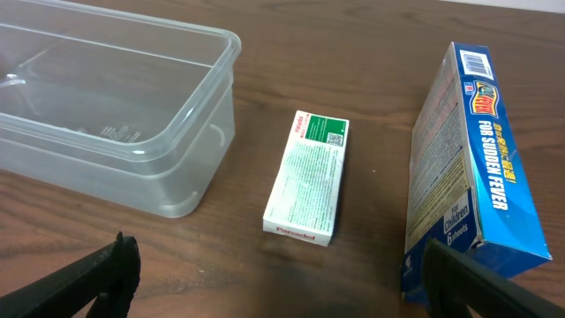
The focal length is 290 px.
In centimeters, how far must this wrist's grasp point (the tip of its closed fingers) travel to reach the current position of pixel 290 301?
11.8

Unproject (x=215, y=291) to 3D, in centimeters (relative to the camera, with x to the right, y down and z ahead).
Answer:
(-4.4, 9.2, 19.7)

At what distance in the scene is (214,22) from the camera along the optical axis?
1.416 ft

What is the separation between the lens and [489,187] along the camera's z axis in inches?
5.26

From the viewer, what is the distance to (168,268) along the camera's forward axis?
206mm

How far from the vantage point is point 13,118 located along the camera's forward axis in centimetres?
16.5

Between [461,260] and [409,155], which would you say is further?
[409,155]

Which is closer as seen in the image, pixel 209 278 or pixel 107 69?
pixel 209 278

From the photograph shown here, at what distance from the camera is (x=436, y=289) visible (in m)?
0.087

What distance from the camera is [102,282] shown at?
0.077m

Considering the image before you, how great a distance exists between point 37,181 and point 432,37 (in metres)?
0.509

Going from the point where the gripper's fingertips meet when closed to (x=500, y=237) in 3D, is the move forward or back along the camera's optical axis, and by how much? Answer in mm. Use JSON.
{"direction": "forward", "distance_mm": 24}

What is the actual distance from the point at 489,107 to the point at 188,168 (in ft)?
0.642

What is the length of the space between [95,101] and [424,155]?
33.4 centimetres

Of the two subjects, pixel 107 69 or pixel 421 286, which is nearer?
pixel 421 286

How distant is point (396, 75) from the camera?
35.7cm

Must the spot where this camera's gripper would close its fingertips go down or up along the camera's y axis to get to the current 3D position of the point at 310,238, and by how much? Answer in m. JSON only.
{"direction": "down", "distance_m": 0.025}

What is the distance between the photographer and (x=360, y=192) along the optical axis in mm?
250

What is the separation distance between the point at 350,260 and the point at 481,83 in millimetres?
149

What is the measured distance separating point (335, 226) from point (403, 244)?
0.175 ft

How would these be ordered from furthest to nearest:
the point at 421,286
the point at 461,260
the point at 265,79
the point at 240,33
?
1. the point at 240,33
2. the point at 265,79
3. the point at 421,286
4. the point at 461,260

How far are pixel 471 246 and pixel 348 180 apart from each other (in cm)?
13.5

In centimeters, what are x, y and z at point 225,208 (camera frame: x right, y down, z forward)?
(-4.5, 4.2, 23.7)

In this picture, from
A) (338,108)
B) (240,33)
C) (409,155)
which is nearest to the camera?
(409,155)

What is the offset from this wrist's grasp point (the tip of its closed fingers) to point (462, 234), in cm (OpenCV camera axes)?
(8.6, 0.1, 3.9)

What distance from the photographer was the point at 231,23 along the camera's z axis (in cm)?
43.1

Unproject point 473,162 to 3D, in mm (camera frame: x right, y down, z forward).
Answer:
(97, 3, 142)
